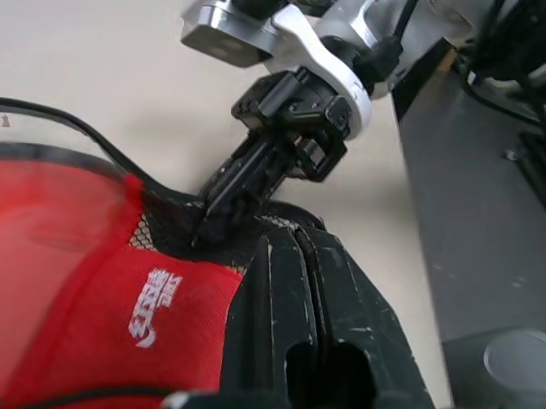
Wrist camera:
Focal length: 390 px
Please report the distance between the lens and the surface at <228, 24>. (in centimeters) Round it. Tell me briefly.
The surface at <228, 24> is at a depth of 18 centimeters.

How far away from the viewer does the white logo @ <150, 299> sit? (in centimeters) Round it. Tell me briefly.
The distance between the lens and the white logo @ <150, 299> is 18 centimeters.

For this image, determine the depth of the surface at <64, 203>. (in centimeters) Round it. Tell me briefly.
Measured from the camera, the surface at <64, 203> is 22 centimeters away.

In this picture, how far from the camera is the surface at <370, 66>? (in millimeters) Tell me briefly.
The surface at <370, 66> has a depth from the camera of 207 millimeters.

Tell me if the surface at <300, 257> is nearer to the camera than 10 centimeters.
Yes

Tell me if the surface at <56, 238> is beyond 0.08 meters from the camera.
Yes

